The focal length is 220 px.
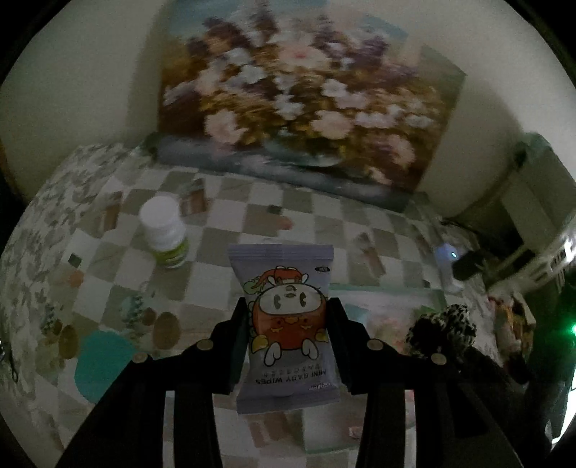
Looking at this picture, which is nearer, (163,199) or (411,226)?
(163,199)

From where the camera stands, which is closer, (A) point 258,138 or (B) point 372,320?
(B) point 372,320

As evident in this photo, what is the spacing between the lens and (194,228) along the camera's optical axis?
13.36 inches

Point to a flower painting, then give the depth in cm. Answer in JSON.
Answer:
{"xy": [299, 108], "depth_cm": 34.0}

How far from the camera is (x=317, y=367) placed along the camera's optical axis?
106 mm

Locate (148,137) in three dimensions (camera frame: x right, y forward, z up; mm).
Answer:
(-334, 409, 265)

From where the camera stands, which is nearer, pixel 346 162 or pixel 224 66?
pixel 224 66

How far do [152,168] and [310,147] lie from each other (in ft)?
1.114

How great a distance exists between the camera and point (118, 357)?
0.142m

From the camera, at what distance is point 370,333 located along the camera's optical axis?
0.908ft

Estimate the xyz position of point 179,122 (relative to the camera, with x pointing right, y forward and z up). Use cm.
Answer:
(-21.4, 34.8, 24.7)

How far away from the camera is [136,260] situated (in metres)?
0.284

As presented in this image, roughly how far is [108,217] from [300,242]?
353mm

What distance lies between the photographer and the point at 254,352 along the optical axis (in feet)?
0.339

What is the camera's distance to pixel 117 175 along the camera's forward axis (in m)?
0.334

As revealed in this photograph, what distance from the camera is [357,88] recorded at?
0.305m

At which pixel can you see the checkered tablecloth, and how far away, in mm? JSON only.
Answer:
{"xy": [252, 230], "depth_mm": 360}

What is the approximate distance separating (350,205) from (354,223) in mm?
51

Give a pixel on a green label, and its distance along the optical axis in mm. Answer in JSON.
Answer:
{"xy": [171, 254], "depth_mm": 260}

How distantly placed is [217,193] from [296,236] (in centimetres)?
16.9
